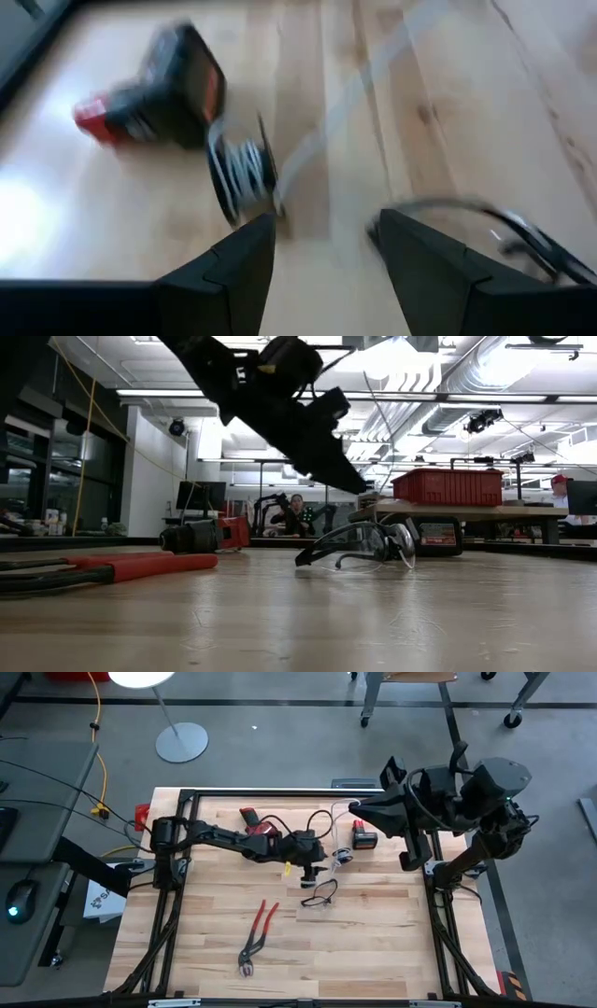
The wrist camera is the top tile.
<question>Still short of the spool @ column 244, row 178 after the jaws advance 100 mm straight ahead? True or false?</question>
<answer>False.</answer>
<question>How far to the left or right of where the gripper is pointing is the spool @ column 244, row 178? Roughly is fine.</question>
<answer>Maybe 4 cm left.</answer>
